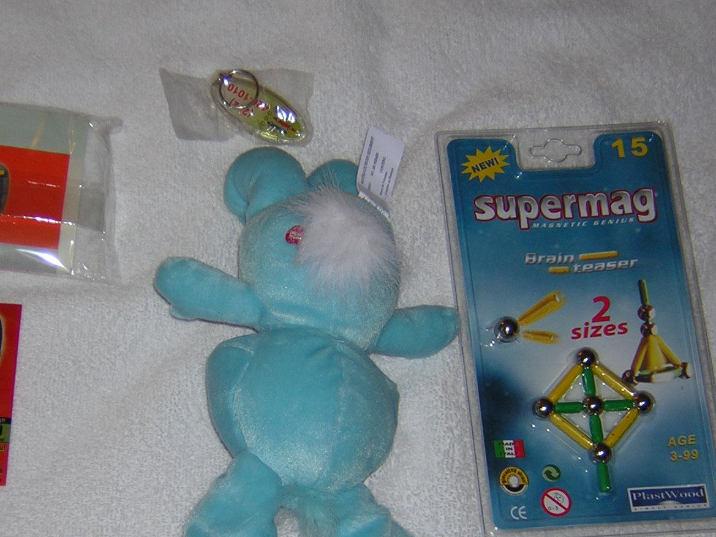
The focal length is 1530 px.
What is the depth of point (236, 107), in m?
0.992
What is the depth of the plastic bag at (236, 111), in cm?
99.7
